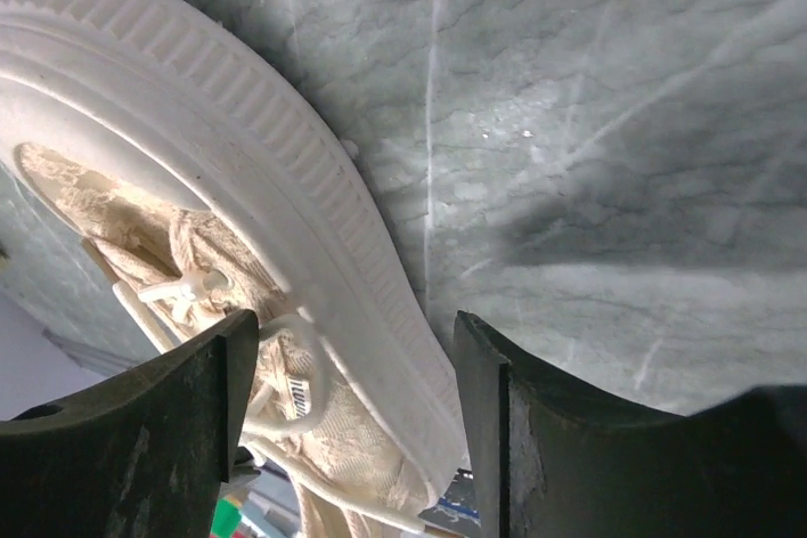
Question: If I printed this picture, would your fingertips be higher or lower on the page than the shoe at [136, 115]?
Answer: lower

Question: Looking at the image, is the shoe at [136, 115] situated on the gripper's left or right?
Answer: left

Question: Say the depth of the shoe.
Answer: 11.6 cm

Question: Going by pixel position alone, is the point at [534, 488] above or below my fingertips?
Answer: below

